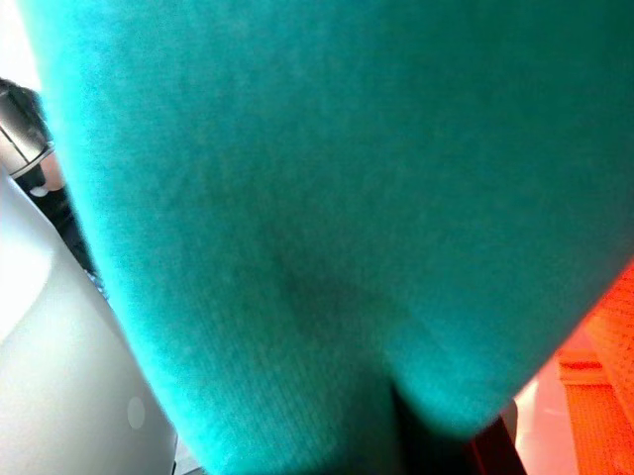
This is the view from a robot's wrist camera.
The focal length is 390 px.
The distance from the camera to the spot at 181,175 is 1.9 inches.
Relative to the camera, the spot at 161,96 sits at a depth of 1.8 inches.
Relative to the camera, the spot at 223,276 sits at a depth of 2.0 inches.
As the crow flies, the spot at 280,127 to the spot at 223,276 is 0.8 inches.
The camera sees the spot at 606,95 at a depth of 2.0 inches.
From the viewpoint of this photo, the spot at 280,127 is 1.9 inches away.
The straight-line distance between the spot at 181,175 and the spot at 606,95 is 2.2 inches.
